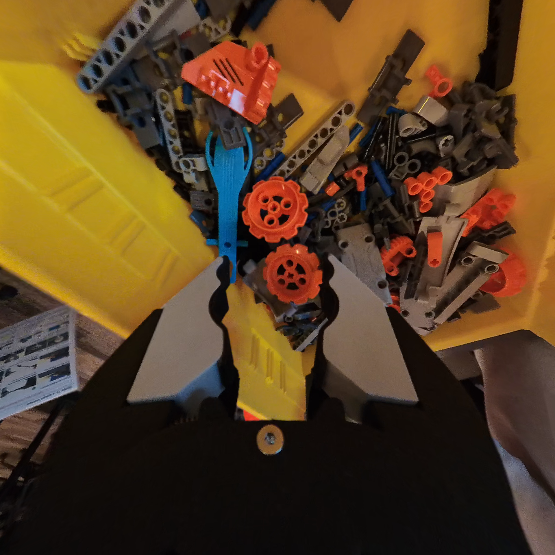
Which one's nearer, the surface at [187, 368] or the orange toothed wheel seen at [292, 273]?
Answer:
the surface at [187, 368]
Tell me if the yellow bin seen at [90, 186] is beyond 9 inches from the camera. Answer yes or no.
Answer:
no
What depth would a depth sensor at the camera report for the orange panel seen at [231, 79]? Roughly is fine.
Answer:
4 inches
Depth reading at the surface at [341, 203]? Roughly is fine.
Answer:
6 inches
Could you estimate how far the surface at [12, 318] is from the camera? Roughly is fine.
Answer:
50 inches
whether the surface at [35, 225] is farther from the viewer than the surface at [528, 404]
Answer yes or no.
Answer:
no
